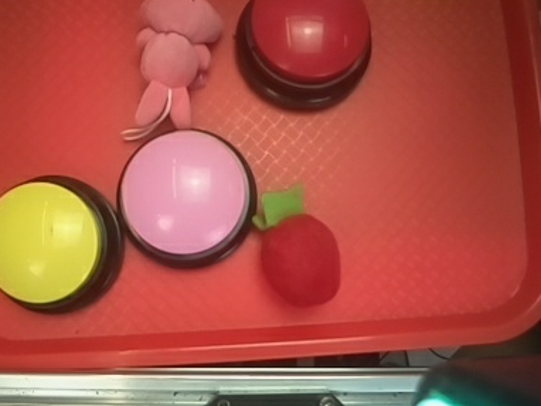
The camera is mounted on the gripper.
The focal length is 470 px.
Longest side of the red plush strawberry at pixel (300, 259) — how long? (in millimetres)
68 millimetres

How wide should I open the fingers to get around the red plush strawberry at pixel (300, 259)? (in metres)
0.043 metres

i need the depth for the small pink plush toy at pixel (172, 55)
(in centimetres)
26.4 centimetres

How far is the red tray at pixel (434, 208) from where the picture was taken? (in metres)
0.298 metres

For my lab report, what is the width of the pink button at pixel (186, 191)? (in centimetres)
7.8 centimetres

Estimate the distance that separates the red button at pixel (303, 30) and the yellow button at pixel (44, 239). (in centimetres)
19.0 centimetres

